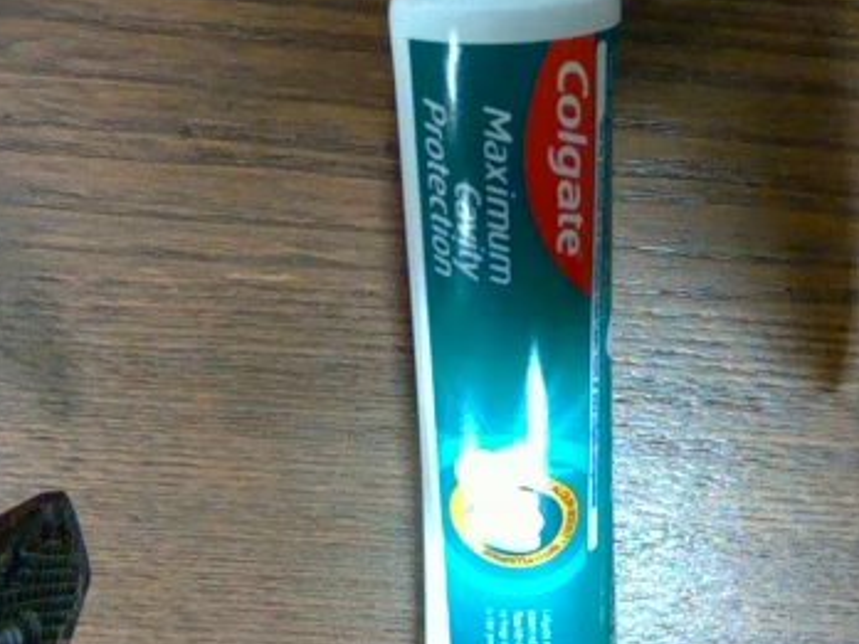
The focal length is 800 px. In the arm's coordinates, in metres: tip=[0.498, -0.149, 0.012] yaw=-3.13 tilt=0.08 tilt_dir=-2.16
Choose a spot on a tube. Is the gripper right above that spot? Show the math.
Tube: at (509, 8)
Where the gripper would land: (465, 538)
Gap right in the picture ≈ 0.003 m
Gap up in the picture ≈ 0.061 m
Picture right, in the arm's axes = (cos(yaw), sin(yaw)) = (cos(-3.13), sin(-3.13)) = (-1.000, -0.012)
Picture up, in the arm's axes = (-sin(yaw), cos(yaw)) = (0.012, -1.000)
Move = gap right * picture right + gap up * picture up = 0.003 * (-1.000, -0.012) + 0.061 * (0.012, -1.000) = (-0.002, -0.061) m
New position = tip + move = (0.498, -0.149) + (-0.002, -0.061) = (0.496, -0.210) m
Length of the move = sqrt((-0.002)^2 + (-0.061)^2) = 0.061 m
Lined up (within 0.02 m)? 0.061 >= 0.02, so no
